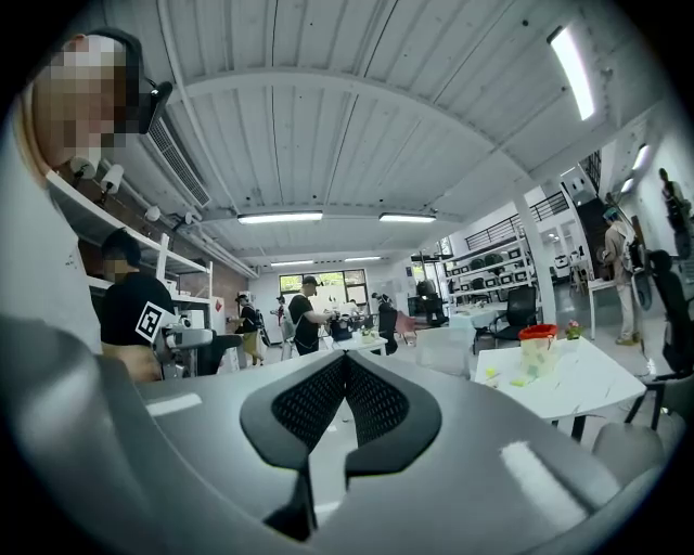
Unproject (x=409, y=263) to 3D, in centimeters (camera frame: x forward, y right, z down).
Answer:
(566.1, 219.4, -22.9)

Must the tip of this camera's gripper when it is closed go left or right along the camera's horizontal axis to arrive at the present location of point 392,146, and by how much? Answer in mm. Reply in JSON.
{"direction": "right", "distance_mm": 527}

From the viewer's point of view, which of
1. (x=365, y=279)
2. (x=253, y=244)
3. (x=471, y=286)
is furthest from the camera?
(x=365, y=279)

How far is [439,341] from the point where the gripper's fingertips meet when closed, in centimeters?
144.6

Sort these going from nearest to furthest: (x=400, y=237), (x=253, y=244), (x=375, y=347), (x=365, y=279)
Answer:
(x=375, y=347), (x=253, y=244), (x=400, y=237), (x=365, y=279)

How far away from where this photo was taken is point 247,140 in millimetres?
1246

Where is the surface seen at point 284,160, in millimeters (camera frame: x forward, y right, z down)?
(1644, -749, -1289)

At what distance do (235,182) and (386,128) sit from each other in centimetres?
195.5

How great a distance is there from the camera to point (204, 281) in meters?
1.97

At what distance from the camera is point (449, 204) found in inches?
119.58

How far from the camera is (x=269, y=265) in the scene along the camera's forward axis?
4856mm

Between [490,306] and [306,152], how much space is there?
13.053 feet

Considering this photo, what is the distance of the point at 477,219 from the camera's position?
10.477ft

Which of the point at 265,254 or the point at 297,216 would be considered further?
the point at 265,254

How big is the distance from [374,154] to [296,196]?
1303mm

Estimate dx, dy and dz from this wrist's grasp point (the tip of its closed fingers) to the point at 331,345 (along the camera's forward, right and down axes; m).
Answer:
(1.604, -0.182, 0.779)

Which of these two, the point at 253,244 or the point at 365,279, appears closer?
the point at 253,244

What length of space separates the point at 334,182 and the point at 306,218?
2.193 ft

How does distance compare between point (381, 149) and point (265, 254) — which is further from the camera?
point (265, 254)

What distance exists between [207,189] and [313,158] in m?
1.53

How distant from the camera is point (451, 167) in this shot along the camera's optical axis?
1971 mm

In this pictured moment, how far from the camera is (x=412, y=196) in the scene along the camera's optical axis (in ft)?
8.96

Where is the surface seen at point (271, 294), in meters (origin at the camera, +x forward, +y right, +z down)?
(4.883, -2.435, 0.765)

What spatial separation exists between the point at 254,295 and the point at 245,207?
3375mm

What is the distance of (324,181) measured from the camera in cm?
212.8

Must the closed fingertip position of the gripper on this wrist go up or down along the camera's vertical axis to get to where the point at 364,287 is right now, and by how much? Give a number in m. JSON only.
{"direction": "down", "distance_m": 0.524}

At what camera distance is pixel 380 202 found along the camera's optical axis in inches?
110.96
